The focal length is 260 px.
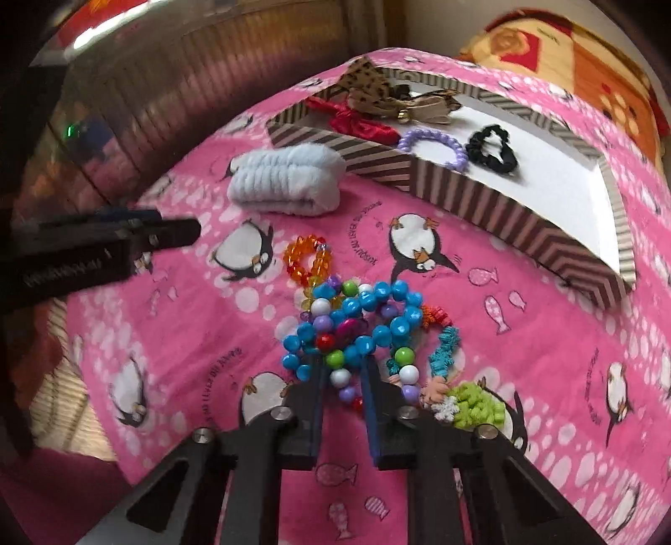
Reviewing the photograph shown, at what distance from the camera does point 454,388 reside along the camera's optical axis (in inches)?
4.49

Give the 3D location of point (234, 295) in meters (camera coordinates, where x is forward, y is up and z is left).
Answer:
(0.159, 0.001, 0.067)

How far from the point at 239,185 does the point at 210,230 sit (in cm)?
5.0

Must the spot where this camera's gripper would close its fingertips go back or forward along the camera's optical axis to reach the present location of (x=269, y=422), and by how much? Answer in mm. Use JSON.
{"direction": "back", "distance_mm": 56}

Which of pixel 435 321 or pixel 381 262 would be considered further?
pixel 381 262

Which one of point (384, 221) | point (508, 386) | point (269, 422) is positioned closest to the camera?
point (269, 422)

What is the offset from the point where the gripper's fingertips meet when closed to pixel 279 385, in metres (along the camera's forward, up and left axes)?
(0.001, -0.010, 0.032)

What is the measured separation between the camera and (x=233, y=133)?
263 mm

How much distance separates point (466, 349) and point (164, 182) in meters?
0.352

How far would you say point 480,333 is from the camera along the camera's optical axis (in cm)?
12.7

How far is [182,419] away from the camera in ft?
0.409

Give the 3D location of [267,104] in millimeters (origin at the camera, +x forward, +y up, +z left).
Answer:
(286, 277, 101)

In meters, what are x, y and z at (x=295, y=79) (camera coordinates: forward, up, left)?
(0.441, 0.512, 0.101)

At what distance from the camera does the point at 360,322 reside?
12.8 cm

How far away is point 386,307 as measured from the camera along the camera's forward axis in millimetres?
129

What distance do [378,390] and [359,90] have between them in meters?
0.262

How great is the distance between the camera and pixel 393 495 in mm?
97

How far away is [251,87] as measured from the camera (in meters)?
0.380

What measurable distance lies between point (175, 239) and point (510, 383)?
199 mm

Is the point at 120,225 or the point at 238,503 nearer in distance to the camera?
the point at 238,503

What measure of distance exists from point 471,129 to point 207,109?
1.456ft

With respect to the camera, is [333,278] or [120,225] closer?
[120,225]

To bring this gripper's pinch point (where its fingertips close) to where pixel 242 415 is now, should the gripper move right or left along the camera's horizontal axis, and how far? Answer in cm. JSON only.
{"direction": "left", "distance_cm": 5.3}

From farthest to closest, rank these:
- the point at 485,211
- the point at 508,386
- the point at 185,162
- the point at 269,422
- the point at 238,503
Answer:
the point at 185,162
the point at 485,211
the point at 508,386
the point at 269,422
the point at 238,503

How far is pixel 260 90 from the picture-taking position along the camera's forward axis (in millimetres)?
400

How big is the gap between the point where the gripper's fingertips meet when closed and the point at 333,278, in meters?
0.048

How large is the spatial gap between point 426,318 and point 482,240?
2.92 inches
